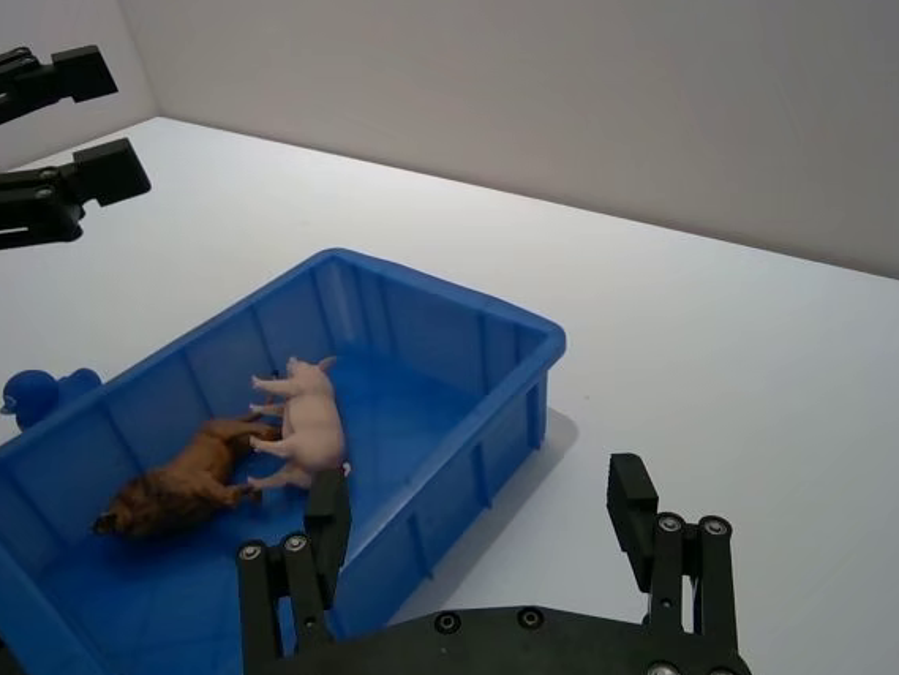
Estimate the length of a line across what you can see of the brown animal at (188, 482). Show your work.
Real size ~ 3.6 cm
Opposite edges: (171, 460), (214, 516)
Apparent size = sqrt((214 - 171)**2 + (516 - 460)**2) = 71 px
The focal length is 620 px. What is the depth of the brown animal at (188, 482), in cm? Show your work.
Distance = focal length * real size / apparent size = 620 * 3.6 / 71 = 31.4 cm
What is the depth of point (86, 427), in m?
0.300
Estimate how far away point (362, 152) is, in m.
0.711
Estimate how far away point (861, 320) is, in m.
0.410
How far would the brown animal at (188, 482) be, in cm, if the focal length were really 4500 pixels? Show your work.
Distance = focal length * real size / apparent size = 4500 * 3.6 / 71 = 228.2 cm
